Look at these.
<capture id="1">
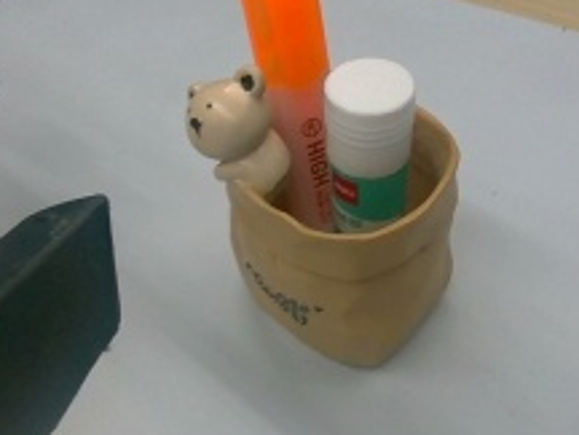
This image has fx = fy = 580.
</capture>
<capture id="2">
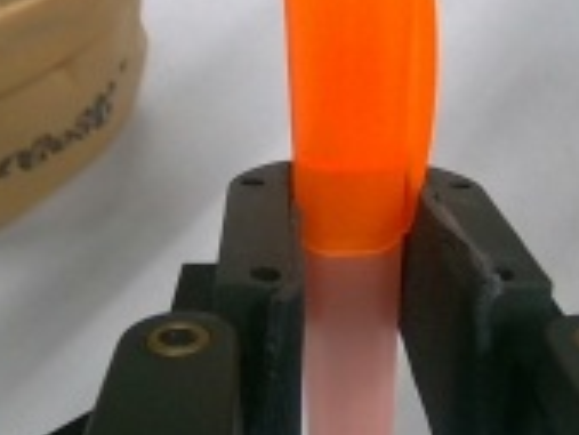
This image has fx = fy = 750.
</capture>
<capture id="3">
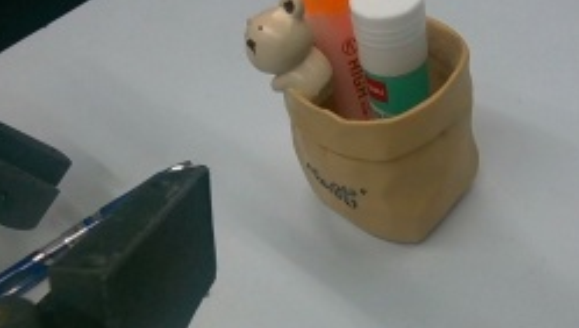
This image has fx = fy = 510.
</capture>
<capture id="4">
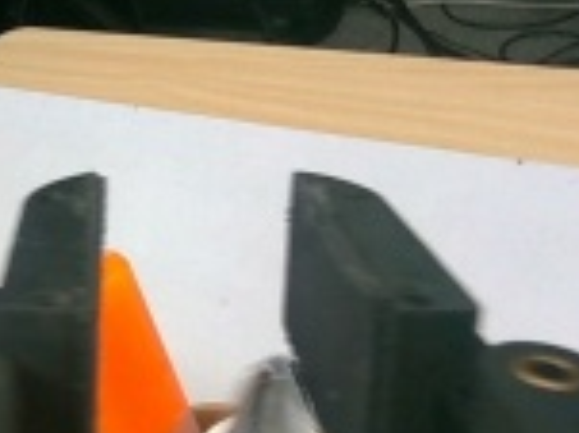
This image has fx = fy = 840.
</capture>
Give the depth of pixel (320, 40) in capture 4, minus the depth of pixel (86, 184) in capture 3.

1.349 m.

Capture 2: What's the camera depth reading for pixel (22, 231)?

~0.193 m.

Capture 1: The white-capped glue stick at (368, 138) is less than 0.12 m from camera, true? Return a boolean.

False

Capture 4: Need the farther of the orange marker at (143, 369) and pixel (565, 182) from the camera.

Pixel (565, 182).

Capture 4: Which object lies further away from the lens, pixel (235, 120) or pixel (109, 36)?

Pixel (109, 36).

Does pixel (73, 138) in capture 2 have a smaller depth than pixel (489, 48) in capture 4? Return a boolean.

True

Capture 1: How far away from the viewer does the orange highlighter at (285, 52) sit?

~0.179 m.

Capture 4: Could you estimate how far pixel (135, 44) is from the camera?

~0.548 m.

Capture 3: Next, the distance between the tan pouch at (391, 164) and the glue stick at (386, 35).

~0.046 m.

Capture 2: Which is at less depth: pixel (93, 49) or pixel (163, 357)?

Pixel (163, 357).

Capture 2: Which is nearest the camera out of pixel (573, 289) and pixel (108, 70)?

Pixel (108, 70).

